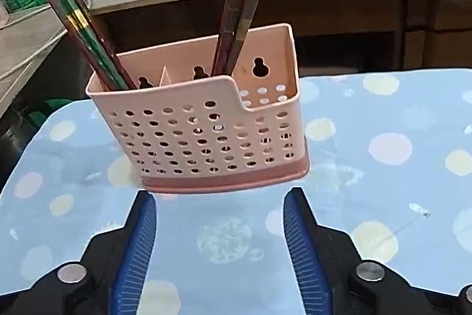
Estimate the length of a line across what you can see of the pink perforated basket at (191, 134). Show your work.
Actual size ≈ 15.8 cm
Edges: (185, 40), (212, 192)
Size in the image = √((212 - 185)² + (192 - 40)²) = 154 px
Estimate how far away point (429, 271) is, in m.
0.264
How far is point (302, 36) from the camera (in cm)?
84.4
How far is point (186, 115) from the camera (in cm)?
32.3
